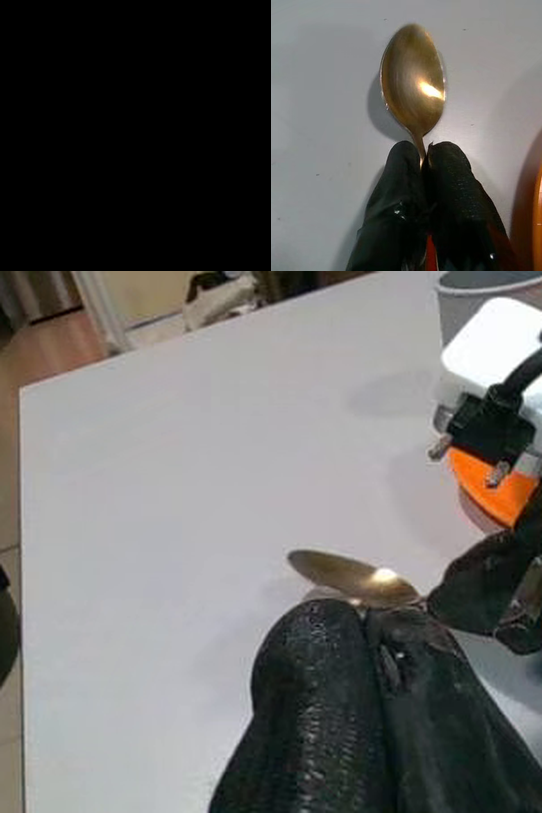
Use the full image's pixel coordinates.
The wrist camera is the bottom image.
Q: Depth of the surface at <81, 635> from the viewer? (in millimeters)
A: ~379 millimeters
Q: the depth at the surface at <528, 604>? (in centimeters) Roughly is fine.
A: ~21 centimeters
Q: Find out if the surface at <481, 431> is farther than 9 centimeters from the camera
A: Yep
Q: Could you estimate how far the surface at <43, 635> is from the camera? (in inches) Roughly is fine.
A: ~15 inches
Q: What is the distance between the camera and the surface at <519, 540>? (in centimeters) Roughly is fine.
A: ~22 centimeters
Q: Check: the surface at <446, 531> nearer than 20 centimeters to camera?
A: Nope
